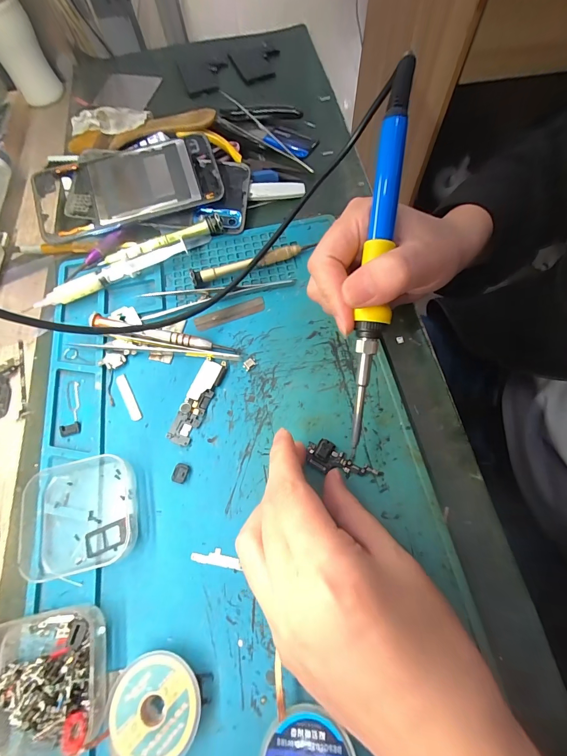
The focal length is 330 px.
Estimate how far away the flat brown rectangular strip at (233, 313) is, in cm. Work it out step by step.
Opposite edges: (195, 325), (264, 303)
Real span ~ 5.8 cm
Span in the image = sqrt((264 - 195)**2 + (325 - 303)**2) = 72 px
Distance from the camera = focal length * real span / span in the image = 330 * 5.8 / 72 = 26.6 cm
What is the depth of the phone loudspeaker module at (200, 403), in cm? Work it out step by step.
Opposite edges: (216, 362), (176, 444)
Real span ~ 6.6 cm
Span in the image = sqrt((216 - 176)**2 + (444 - 362)**2) = 91 px
Distance from the camera = focal length * real span / span in the image = 330 * 6.6 / 91 = 23.9 cm
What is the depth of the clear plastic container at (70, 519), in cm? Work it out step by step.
Opposite edges: (78, 460), (78, 574)
Real span ~ 7.1 cm
Span in the image = 574 - 460 = 114 px
Distance from the camera = focal length * real span / span in the image = 330 * 7.1 / 114 = 20.6 cm
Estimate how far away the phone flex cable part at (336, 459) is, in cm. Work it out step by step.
Opposite edges: (320, 439), (380, 476)
Real span ~ 4.6 cm
Span in the image = sqrt((380 - 320)**2 + (476 - 439)**2) = 70 px
Distance from the camera = focal length * real span / span in the image = 330 * 4.6 / 70 = 21.7 cm
